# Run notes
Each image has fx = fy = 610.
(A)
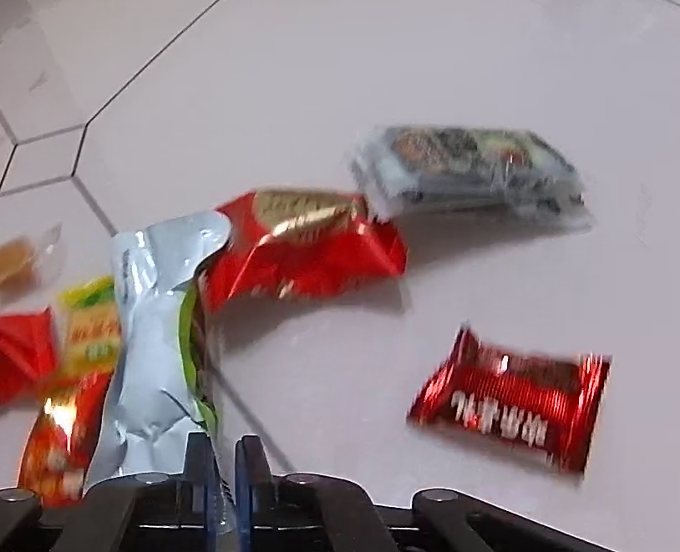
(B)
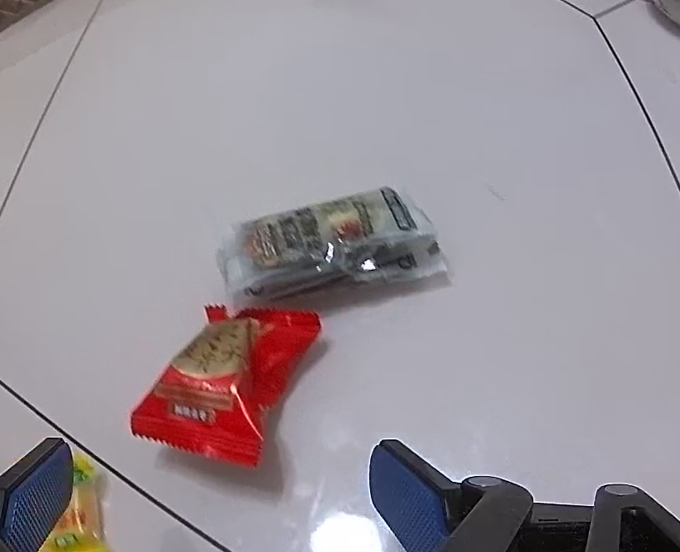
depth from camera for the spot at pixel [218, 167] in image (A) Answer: Looks like 10.8 inches.
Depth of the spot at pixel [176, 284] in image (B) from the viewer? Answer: The depth is 11.0 inches.
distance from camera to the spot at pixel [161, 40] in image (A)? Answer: Depth: 14.6 inches.
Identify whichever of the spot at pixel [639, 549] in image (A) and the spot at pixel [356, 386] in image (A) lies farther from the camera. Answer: The spot at pixel [356, 386] in image (A) is the farther one.
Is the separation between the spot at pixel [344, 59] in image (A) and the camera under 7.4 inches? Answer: No.
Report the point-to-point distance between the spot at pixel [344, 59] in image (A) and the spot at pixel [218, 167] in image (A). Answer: I get 4.0 inches.
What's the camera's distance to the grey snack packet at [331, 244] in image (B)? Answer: Looks like 9.5 inches.
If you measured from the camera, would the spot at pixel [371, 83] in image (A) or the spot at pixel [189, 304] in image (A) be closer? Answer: The spot at pixel [189, 304] in image (A) is closer.
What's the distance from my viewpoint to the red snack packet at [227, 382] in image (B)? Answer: Approximately 8.1 inches.
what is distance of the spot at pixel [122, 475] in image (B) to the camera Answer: About 9.0 inches.
